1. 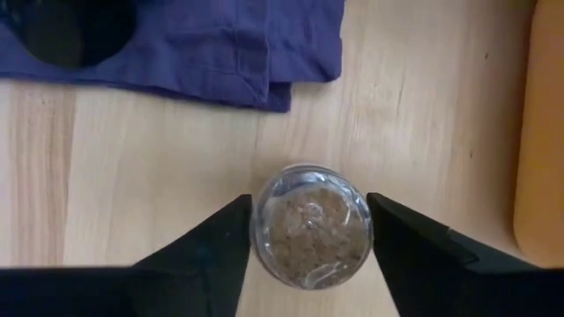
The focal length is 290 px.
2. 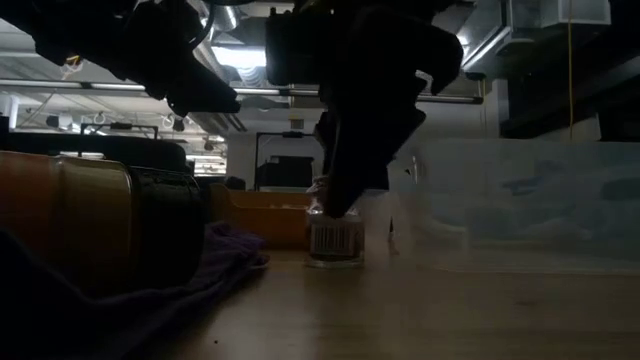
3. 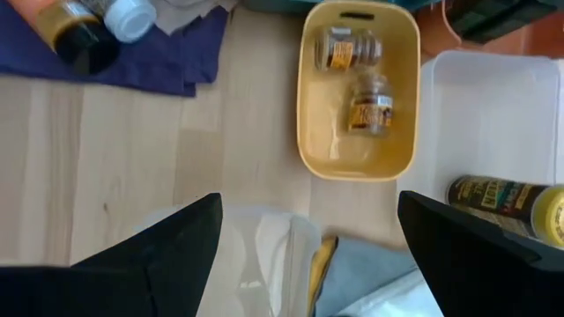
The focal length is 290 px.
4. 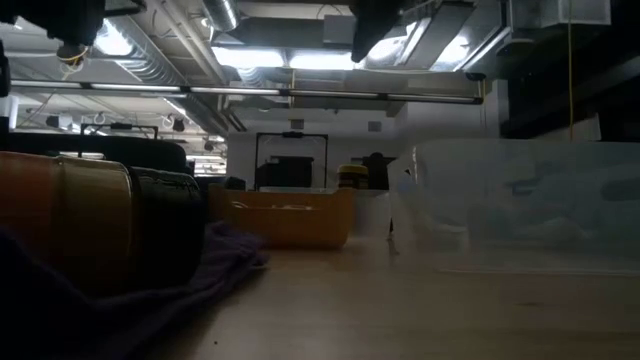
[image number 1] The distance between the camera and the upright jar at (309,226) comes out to 9.0 cm.
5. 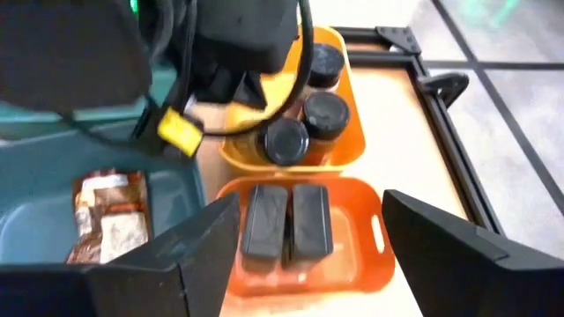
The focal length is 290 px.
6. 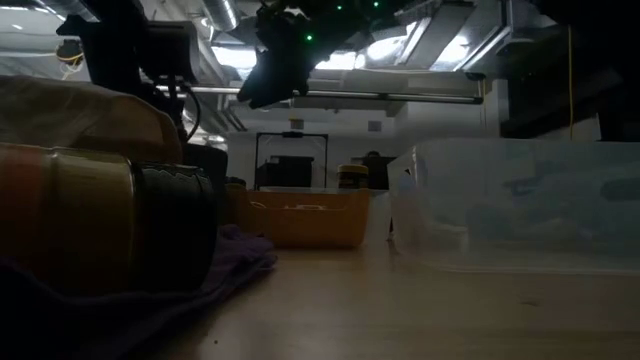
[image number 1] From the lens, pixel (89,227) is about 15.0 cm away.
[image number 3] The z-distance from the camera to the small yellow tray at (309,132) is 30.3 cm.
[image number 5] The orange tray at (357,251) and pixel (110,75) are 27.3 cm apart.
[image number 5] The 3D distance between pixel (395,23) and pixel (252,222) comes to 47.1 cm.
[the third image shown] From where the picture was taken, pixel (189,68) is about 27.4 cm away.
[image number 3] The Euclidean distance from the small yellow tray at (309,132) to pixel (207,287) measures 19.4 cm.
